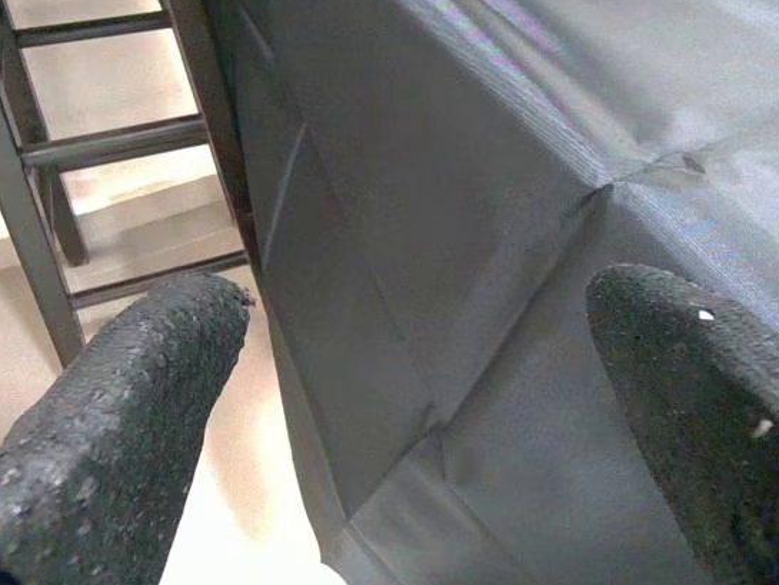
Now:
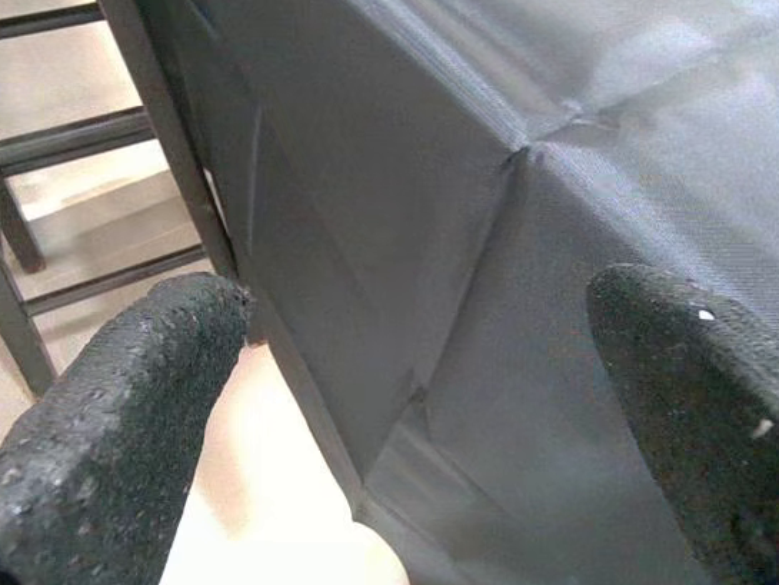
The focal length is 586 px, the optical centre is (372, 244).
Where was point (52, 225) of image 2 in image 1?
[98, 221]
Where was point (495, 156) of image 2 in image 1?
[571, 192]
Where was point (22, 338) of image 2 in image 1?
[65, 329]
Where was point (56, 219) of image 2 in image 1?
[102, 215]
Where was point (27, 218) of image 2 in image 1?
[76, 212]
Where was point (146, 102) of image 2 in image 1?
[204, 110]
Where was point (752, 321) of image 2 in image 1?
on the gripper
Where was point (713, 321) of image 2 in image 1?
on the gripper
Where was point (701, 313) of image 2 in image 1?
on the gripper
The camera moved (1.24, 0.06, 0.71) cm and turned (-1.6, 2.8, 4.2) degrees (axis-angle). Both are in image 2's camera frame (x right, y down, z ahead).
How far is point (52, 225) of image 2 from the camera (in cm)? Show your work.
In image 1: (98, 221)
Lens distortion: small
Corrected for the turn = (98, 221) rotated by (1.6, -2.8, -4.2) degrees = (60, 226)
Shift in x = 60 - 52 = 8 px, too small to triangulate
Depth ≈ 93.3 cm
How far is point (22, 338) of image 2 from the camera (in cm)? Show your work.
In image 1: (65, 329)
Lens distortion: small
Corrected for the turn = (65, 329) rotated by (1.6, -2.8, -4.2) degrees = (36, 338)
Shift in x = 36 - 22 = 14 px
Pixels from centre = 36 - 372 = -336 px
Depth = (focal length · move right - pixels from centre · move ahead) / shift = (586 · 1.24 - (-336) · 0.71) / 14 = (726.64 - (-238.56)) / 14 = 965.2 / 14 = 68.9 cm
